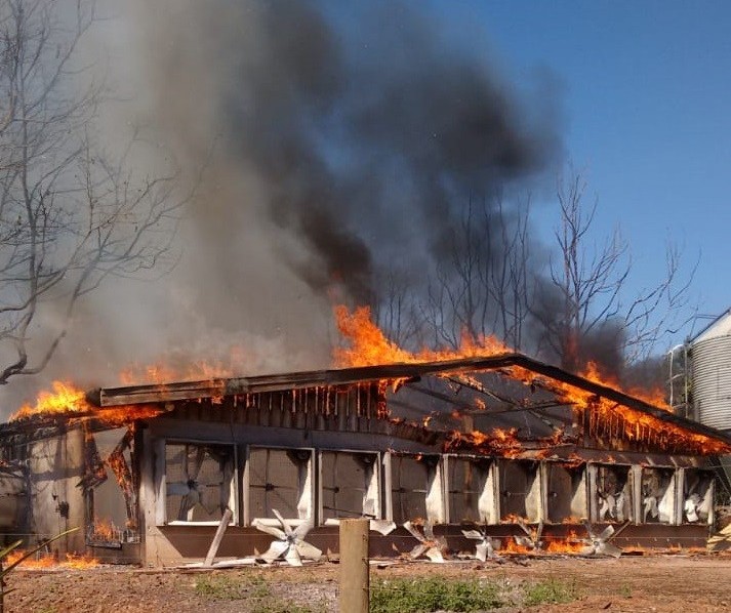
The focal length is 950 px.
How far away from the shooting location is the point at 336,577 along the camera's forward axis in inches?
590

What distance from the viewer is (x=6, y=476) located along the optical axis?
804 inches

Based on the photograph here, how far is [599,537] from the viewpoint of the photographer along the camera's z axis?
24.0m

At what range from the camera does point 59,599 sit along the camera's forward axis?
39.2 ft

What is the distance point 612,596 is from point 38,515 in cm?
1280

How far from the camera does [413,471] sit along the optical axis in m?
21.9

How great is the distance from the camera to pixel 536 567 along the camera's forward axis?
1855cm

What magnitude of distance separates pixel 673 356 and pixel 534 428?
13926mm

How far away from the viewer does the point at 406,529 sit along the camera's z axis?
20.6 meters

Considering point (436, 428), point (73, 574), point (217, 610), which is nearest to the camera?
point (217, 610)

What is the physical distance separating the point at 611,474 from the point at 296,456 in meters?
10.0

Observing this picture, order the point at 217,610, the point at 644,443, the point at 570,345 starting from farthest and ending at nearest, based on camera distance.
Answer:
the point at 570,345
the point at 644,443
the point at 217,610

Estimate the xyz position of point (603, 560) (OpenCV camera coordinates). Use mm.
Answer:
(5379, 5739, 21547)

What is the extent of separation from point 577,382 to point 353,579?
58.4 ft

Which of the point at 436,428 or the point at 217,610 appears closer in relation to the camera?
the point at 217,610

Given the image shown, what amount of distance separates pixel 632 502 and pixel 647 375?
22.3 metres

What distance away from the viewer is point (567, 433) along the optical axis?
24.4 metres

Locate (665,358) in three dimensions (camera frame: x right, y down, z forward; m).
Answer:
(11.89, 2.05, 37.72)

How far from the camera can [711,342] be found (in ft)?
109

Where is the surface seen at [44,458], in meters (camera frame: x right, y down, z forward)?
(-6.77, 3.21, 20.09)

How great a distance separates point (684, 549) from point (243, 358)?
13.2 meters

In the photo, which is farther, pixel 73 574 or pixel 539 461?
pixel 539 461

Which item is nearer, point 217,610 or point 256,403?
point 217,610
